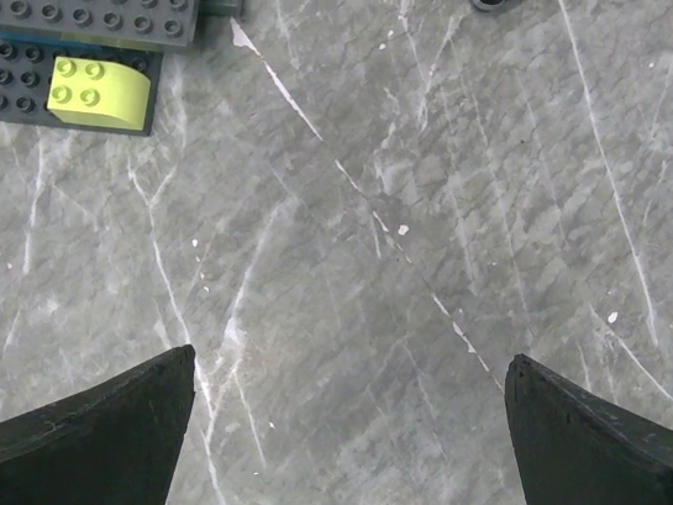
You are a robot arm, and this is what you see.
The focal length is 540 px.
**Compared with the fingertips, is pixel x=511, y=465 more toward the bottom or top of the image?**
Pixel x=511, y=465 is nearer the bottom of the image than the fingertips.

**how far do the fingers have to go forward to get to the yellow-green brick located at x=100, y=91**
Roughly 8 in ahead of the tips.

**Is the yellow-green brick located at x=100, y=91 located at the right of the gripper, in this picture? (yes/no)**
No.

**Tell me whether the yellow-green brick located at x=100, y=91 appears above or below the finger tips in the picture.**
The yellow-green brick located at x=100, y=91 appears above the finger tips in the picture.

